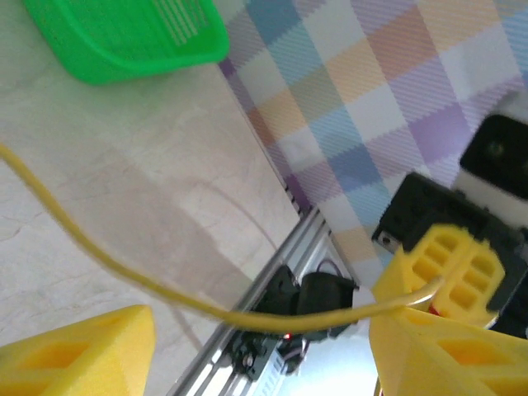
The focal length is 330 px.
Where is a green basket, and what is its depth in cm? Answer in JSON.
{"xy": [121, 37], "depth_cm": 46.9}
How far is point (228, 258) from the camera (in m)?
0.501
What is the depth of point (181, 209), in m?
0.463
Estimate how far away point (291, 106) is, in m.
0.688
